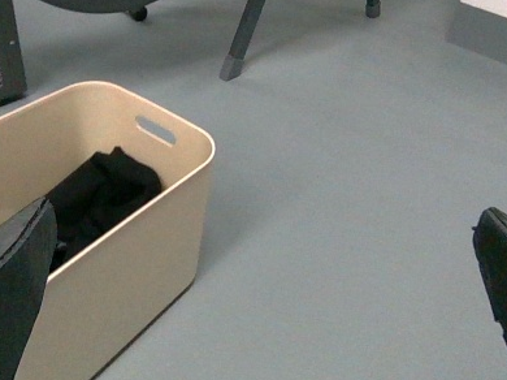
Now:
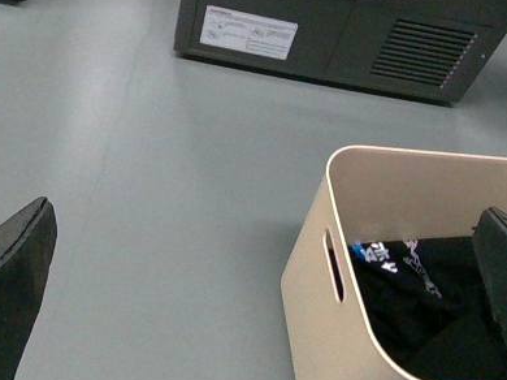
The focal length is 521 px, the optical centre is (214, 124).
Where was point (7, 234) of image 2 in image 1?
on the gripper
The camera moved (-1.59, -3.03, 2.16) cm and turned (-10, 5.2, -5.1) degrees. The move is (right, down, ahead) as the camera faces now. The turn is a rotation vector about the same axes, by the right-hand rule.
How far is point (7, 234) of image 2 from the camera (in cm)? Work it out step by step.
In image 1: it moves with the camera, so can't triangulate
Depth ≈ 8.5 cm
